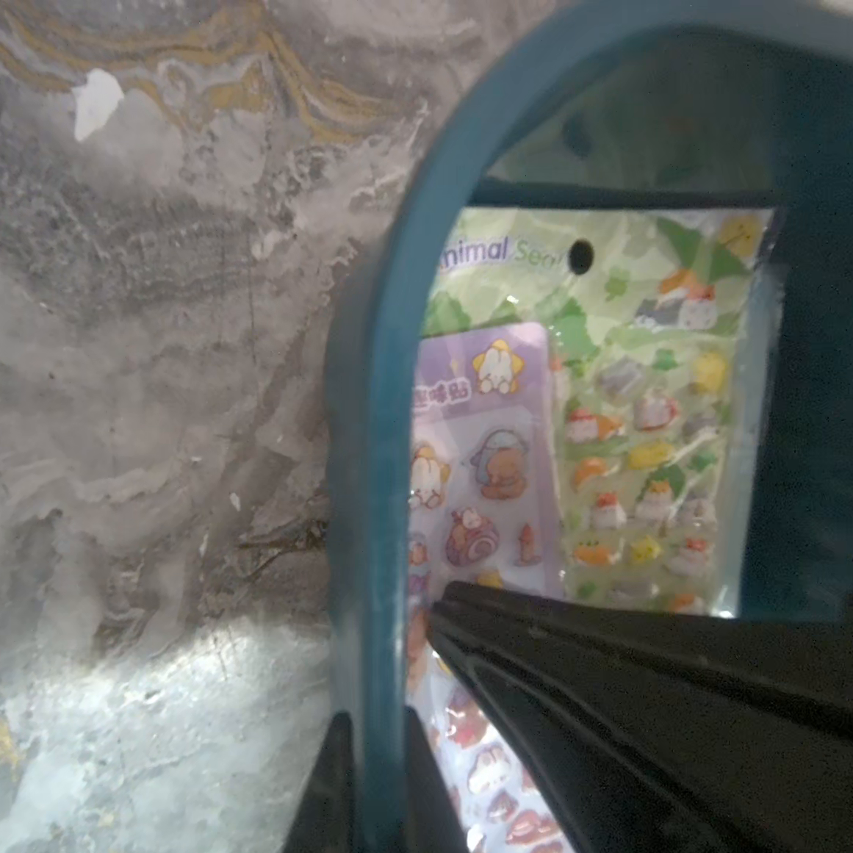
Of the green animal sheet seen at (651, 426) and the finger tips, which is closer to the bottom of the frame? The finger tips are nearer the bottom of the frame than the green animal sheet seen at (651, 426).
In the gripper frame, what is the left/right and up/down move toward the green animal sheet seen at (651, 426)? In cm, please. It's 7.6 cm right and 3.2 cm up.
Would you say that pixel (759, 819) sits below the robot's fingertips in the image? Yes.
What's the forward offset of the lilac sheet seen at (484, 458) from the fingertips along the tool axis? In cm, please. That'd be 4.9 cm.
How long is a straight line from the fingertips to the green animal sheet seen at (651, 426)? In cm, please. 10.3 cm in a straight line.
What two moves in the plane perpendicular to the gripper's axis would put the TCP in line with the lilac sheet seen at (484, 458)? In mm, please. Move 28 mm right and 30 mm up.
